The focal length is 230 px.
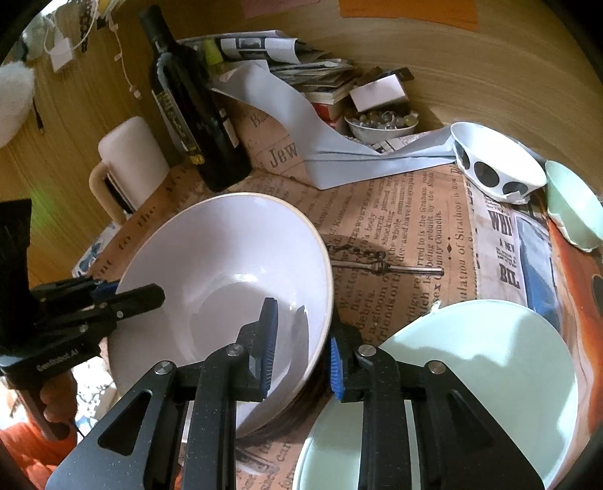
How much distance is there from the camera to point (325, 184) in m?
0.249

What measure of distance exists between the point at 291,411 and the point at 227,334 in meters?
0.068

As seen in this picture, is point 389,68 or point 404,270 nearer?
point 404,270

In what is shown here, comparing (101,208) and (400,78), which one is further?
(101,208)

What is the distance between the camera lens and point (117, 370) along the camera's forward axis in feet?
0.350

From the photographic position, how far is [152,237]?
160 millimetres

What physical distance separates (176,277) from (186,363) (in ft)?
0.231

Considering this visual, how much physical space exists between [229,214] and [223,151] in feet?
0.490

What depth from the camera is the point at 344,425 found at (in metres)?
0.089

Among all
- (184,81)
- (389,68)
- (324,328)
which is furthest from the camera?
(389,68)

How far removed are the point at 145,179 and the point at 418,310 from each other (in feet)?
1.122

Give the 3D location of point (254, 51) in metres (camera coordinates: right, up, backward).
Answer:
(-0.052, 0.250, -0.210)

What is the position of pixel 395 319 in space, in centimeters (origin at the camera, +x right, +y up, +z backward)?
(6.8, -4.7, -14.3)

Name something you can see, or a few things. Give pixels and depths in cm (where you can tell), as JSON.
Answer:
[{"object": "pale green plate", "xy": [471, 385]}, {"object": "large white bowl", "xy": [226, 279], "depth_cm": 17.4}, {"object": "small pale green bowl", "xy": [577, 204]}]

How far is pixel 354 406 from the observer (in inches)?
3.69

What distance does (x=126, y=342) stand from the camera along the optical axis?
128mm

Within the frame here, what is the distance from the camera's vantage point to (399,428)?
0.043m

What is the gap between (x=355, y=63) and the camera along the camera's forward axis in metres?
0.267
